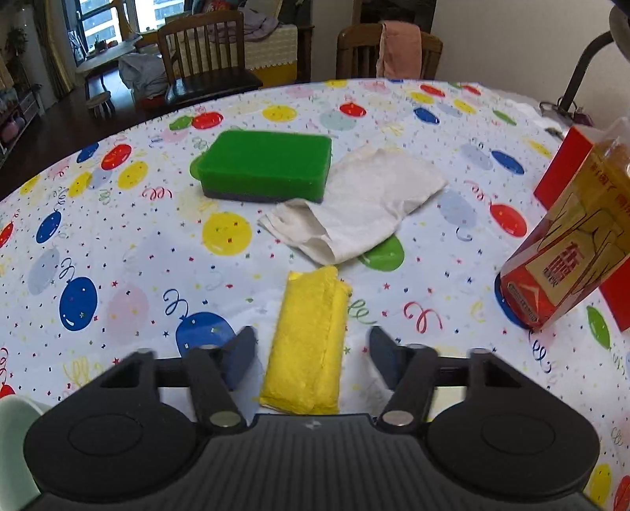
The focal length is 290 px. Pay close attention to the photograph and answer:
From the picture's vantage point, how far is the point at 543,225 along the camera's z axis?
15.3 centimetres

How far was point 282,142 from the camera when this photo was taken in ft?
0.798

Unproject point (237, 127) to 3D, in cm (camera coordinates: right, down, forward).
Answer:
(-8.8, -15.8, 31.5)

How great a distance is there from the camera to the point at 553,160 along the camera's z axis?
9.11 inches

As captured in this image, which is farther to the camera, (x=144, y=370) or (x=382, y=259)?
(x=382, y=259)

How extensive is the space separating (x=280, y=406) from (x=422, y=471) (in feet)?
0.364

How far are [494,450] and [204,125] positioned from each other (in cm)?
38.6

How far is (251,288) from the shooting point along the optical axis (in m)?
0.196

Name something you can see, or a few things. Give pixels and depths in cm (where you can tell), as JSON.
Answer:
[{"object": "pale green cup", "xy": [14, 440]}, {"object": "green sponge", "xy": [268, 167], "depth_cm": 22.3}, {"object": "worktop", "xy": [150, 252], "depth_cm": 21.1}, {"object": "yellow cloth", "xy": [311, 346], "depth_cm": 14.7}, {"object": "red box", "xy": [563, 173]}, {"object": "crumpled white cloth", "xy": [362, 204], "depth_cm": 24.0}]

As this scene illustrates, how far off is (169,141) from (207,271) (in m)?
0.204

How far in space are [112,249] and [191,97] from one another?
1.173m

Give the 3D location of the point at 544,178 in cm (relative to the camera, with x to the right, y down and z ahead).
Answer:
(26.7, -9.6, 25.2)

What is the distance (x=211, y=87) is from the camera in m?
1.123

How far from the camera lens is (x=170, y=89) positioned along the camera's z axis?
1154 millimetres

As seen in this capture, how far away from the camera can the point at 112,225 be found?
227mm

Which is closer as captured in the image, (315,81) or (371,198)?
(371,198)

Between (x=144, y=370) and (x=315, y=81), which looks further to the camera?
(x=315, y=81)

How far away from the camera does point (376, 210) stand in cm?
23.6
